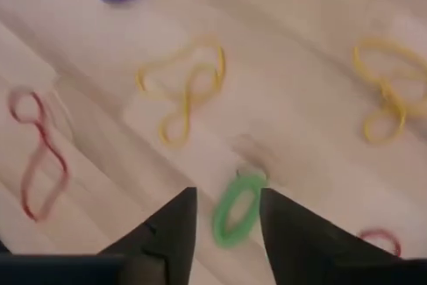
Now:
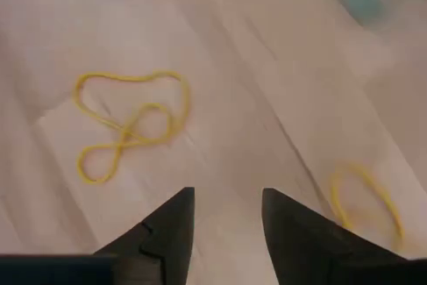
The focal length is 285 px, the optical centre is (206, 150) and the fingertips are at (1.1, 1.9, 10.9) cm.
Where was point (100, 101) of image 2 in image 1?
[159, 83]
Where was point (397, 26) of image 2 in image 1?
out of view
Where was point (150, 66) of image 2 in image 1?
[183, 40]
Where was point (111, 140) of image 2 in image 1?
[176, 106]
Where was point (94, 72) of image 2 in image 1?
[146, 63]
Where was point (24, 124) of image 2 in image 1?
[113, 124]
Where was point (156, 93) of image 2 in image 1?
[197, 59]
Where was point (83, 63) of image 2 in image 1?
[136, 59]
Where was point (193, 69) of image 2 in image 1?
[217, 29]
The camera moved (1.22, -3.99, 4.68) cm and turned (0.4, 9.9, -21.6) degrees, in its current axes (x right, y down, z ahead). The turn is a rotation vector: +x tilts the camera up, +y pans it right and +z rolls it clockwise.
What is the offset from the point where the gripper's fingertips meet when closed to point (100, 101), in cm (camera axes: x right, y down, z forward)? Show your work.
In image 1: (159, 83)
Lens distortion: small
With the camera's turn undone = (159, 83) rotated by (-0.4, -9.9, 21.6) degrees = (137, 60)
Parallax in y = 60 - 101 = -41 px
Pixels from centre = 60 - 150 = -90 px
Depth = (focal length * move down - pixels from centre * move ahead) / parallax = (285 * (-3.99) - (-90) * 4.68) / (-41) = (-1137.15 - (-421.2)) / (-41) = -715.95 / (-41) = 17.5 cm
Right of the camera = (x - centre x) * depth / focal length = (100 - 206) * 17.5 / 285 = -6.5 cm
Down from the camera = (y - centre y) * depth / focal length = (101 - 150) * 17.5 / 285 = -3.0 cm
Offset = (right, down, depth) - fingertips = (-6.5, -3.0, 17.5) - (1.1, 1.9, 10.9) = (-7.6, -4.9, 6.6) cm
Would closing now pinch that exact spot? no
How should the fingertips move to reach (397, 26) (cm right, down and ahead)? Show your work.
In image 1: out of view, so can't triangulate
Depth by eye ~ 15.0 cm
Right of the camera ~ 10.2 cm
Down from the camera ~ -6.6 cm
Offset = (right, down, depth) - fingertips = (10.2, -6.6, 15.0) - (1.1, 1.9, 10.9) = (9.1, -8.5, 4.1) cm
Would closing now pinch that exact spot? no
